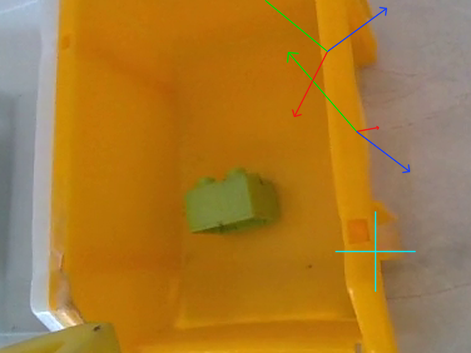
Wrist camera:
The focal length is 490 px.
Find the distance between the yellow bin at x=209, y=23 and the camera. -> 246 millimeters.
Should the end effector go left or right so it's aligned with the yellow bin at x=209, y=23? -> Left.
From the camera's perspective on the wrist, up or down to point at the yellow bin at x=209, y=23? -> Up.
